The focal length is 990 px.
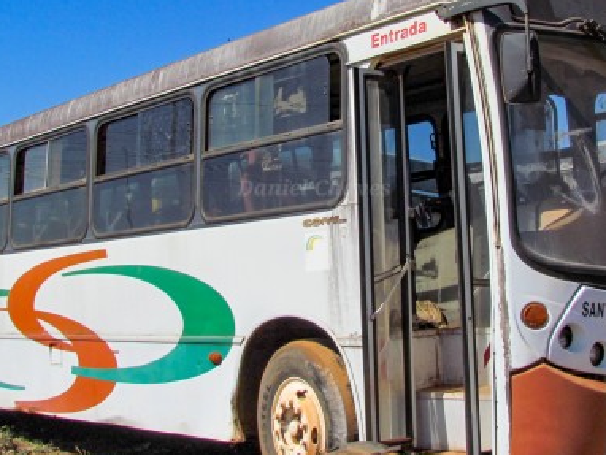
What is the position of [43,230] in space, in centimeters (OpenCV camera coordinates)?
(-238, 3, 915)

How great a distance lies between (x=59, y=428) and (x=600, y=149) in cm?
780

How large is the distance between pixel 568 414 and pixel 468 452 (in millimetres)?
618

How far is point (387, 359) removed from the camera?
585 cm

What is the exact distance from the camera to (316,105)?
20.7ft

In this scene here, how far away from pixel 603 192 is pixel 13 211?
6352mm

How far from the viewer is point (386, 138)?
19.6ft

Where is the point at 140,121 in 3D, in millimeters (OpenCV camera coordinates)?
(-1312, -859, 7987)

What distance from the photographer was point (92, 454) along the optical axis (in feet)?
31.0

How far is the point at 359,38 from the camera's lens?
601 centimetres

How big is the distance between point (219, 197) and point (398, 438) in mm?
2195

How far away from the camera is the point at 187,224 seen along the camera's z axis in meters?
7.28

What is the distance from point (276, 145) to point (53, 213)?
10.7 feet

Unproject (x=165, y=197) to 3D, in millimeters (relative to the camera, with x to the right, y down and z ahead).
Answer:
(-1042, -230, 7540)

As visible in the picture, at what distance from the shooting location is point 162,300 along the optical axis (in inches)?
298

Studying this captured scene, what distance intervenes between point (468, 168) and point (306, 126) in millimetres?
1404

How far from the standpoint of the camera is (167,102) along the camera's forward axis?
7.66 meters

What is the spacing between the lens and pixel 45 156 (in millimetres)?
9289

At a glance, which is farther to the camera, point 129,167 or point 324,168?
point 129,167

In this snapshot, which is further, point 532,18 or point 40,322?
point 40,322

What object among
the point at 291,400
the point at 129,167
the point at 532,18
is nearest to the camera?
the point at 532,18

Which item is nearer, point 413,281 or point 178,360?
point 413,281

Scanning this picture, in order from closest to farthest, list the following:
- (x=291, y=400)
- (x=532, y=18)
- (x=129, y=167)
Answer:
1. (x=532, y=18)
2. (x=291, y=400)
3. (x=129, y=167)
